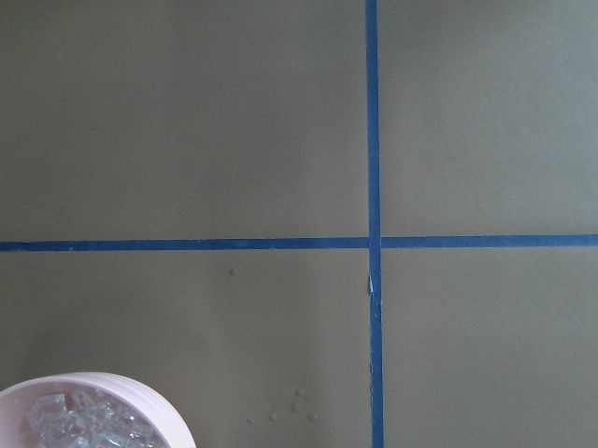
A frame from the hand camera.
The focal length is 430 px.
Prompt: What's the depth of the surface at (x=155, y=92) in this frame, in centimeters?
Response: It's 41.4 cm away.

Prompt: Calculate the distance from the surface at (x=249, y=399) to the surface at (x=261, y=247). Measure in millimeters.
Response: roughly 138 mm

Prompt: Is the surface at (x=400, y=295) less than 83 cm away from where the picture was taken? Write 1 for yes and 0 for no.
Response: 1

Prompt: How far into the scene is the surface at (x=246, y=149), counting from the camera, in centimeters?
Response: Around 40.3 cm.

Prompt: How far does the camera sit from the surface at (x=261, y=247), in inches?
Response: Somewhere near 15.7 in.

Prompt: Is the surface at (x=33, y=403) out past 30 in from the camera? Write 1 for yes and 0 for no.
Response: 0

